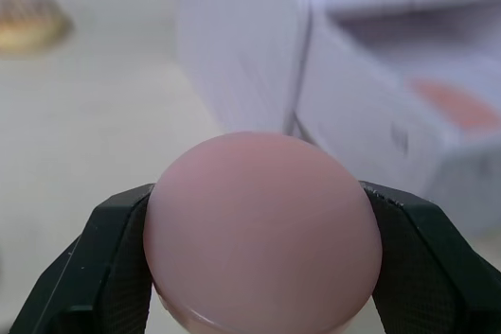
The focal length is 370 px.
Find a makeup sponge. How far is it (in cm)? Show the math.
Pixel: (261, 240)
Endpoints: (172, 163), (346, 323)
Span in the image = √((346 − 172)² + (323 − 163)²) = 236 px
True span ≈ 5.3 cm
Distance from the camera = focal length × true span ÷ span in the image = 370 × 5.3 ÷ 236 = 8.3 cm
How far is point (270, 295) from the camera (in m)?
0.071
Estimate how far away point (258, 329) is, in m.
0.068
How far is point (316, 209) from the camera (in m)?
0.083
